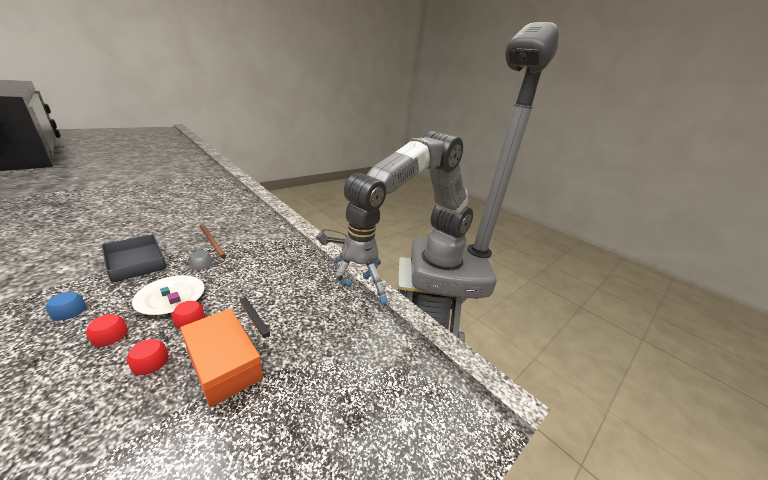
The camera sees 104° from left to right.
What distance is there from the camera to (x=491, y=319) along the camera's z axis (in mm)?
2346

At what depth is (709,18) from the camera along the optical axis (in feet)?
8.519

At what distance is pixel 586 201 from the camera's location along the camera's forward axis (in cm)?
363.3

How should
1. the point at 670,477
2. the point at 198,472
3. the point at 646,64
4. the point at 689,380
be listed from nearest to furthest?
the point at 198,472, the point at 670,477, the point at 689,380, the point at 646,64

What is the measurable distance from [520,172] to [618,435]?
3.229 meters

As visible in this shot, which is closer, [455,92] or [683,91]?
[683,91]

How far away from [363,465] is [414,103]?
539.6 cm

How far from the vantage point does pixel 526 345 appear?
7.047 feet

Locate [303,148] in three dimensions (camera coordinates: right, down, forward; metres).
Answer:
(-1.137, -1.293, 4.292)

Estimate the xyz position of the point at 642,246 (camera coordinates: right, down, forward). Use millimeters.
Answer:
(2843, 72, 3342)

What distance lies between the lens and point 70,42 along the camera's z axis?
2.515 m

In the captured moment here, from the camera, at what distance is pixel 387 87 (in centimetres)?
478.9

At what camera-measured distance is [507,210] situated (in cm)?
440.3

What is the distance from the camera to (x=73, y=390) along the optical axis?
0.616 meters

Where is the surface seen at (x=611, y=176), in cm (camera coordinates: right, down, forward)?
(253.8, -70.8, 338.9)

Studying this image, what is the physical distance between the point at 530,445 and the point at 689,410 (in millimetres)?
1122

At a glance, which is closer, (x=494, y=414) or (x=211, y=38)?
(x=494, y=414)

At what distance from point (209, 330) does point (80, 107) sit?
3.371 m

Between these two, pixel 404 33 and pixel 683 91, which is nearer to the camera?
pixel 683 91

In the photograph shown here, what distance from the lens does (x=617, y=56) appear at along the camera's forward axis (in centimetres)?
309.6

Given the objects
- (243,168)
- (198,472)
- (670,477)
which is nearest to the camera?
(198,472)

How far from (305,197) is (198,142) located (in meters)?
1.842

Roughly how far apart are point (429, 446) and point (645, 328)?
108.24 inches
